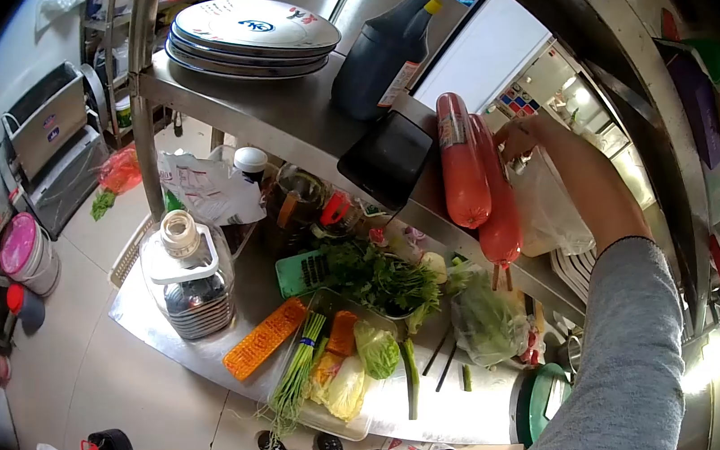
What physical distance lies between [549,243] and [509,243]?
0.12 m

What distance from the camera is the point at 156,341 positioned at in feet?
1.48

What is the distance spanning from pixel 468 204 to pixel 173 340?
621 millimetres

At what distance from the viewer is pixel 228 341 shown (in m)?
0.52

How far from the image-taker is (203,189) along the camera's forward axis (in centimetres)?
41.9

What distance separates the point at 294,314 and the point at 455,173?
18.18 inches

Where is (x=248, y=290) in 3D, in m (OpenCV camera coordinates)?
(-0.279, 0.159, 0.637)

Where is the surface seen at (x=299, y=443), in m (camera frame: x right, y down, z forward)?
(-0.351, 1.202, 1.157)

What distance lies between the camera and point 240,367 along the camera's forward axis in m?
0.48

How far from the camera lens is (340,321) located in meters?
0.62

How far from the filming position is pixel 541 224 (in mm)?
312

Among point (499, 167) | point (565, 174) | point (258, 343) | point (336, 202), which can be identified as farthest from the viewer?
point (336, 202)

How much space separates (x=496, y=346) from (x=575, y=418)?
723 millimetres

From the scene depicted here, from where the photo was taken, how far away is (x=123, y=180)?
1249mm

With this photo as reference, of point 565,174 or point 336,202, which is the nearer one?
point 565,174

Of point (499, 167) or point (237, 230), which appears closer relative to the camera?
point (499, 167)

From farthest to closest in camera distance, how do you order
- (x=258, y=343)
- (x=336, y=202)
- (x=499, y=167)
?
(x=336, y=202) > (x=258, y=343) > (x=499, y=167)

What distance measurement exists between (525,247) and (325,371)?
48.2 centimetres

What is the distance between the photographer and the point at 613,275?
144 mm

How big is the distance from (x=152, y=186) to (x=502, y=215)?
1.965 ft

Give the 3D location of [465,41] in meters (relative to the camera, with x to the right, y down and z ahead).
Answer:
(0.564, -1.026, 1.205)

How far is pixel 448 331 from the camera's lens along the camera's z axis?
30.01 inches

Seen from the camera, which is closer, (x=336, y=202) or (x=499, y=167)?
(x=499, y=167)
